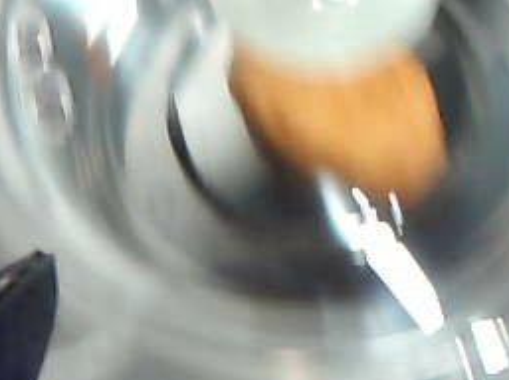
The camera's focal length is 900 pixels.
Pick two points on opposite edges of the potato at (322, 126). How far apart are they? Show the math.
Real size ≈ 8.1 cm
Edge pixels: (250, 126), (444, 126)
Size in pixels = 444 − 250 = 194 px
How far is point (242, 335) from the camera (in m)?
0.265
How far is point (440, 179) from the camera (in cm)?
39.0
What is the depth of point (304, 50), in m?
0.262
